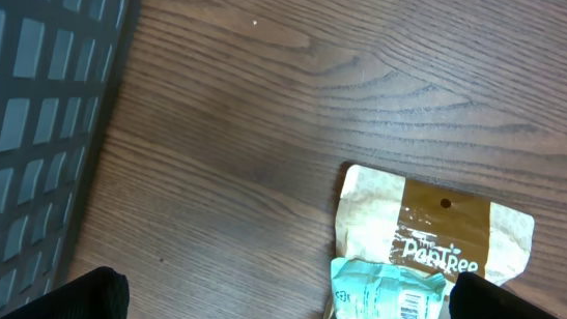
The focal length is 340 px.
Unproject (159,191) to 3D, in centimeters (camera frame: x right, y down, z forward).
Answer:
(-10.5, 2.7, 28.4)

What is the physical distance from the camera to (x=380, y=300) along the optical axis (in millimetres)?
234

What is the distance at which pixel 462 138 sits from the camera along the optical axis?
0.261 m

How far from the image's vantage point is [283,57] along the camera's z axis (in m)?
0.262

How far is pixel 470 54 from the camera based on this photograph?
252mm

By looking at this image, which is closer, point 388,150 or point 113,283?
point 113,283

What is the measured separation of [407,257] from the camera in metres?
0.239

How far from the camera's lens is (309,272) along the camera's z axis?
0.936 feet

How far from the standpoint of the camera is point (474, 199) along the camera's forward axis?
25.4 cm

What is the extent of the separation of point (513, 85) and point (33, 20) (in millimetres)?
304

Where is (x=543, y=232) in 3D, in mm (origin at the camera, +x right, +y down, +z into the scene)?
(211, 59, 267)

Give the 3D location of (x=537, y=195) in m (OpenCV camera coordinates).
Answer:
(0.202, 0.028, 0.264)

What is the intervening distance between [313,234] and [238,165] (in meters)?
0.085

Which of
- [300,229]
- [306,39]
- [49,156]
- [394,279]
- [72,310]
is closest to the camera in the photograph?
[72,310]

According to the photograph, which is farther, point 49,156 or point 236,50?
point 236,50

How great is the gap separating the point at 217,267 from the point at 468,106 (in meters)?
0.243

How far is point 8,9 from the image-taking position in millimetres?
139

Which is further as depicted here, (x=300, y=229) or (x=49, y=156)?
(x=300, y=229)

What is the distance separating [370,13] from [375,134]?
9.0cm

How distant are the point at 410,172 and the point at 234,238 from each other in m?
0.155

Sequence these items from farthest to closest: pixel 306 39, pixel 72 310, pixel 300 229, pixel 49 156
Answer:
pixel 300 229
pixel 306 39
pixel 49 156
pixel 72 310

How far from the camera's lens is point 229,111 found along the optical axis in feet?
0.888

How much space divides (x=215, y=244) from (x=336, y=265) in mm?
105
